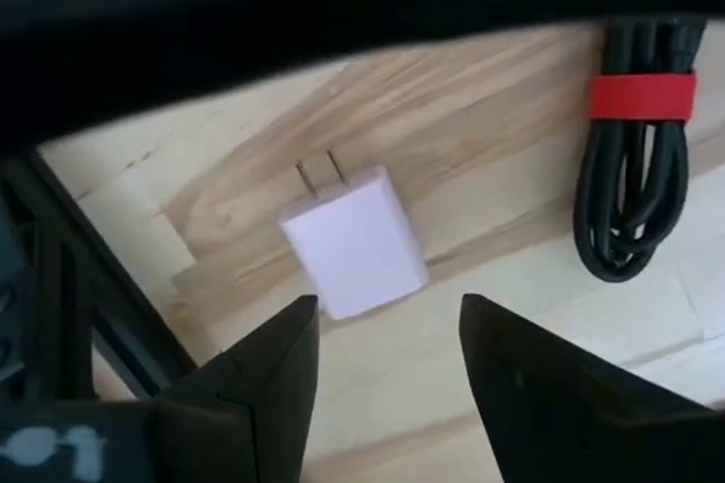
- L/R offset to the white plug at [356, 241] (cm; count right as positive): -0.9
